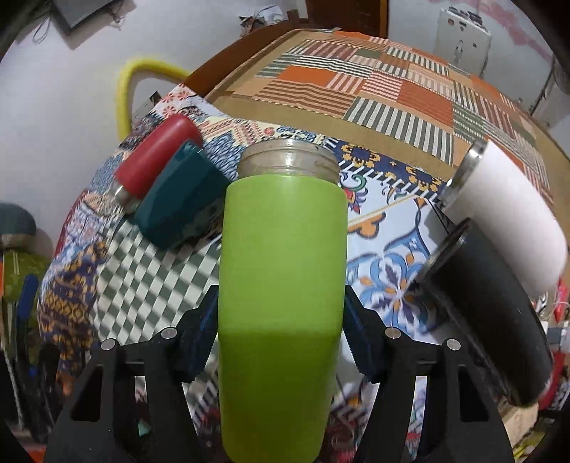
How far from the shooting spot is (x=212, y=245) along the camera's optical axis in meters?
0.195

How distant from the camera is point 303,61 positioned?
604 millimetres

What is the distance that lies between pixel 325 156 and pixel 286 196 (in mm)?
32

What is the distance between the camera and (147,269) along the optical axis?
0.199 metres

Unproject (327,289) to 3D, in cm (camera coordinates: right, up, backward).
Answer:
(1.9, -2.1, -8.4)

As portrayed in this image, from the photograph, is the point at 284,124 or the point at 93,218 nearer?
the point at 93,218

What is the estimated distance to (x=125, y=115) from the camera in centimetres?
79.2

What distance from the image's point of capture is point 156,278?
0.192 m

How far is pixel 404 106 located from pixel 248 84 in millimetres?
485

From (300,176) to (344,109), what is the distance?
516mm

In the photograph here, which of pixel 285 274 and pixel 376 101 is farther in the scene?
pixel 376 101

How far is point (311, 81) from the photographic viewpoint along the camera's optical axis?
54.6cm

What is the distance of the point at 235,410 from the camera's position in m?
0.075

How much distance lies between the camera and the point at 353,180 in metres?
0.194

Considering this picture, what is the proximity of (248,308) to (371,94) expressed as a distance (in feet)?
2.126

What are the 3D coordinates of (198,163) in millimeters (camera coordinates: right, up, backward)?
(-58, 53, -147)

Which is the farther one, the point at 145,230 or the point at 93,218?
the point at 93,218

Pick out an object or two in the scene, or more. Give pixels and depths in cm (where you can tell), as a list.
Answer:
- green cup (281, 285): 7.7 cm
- black cup (488, 313)
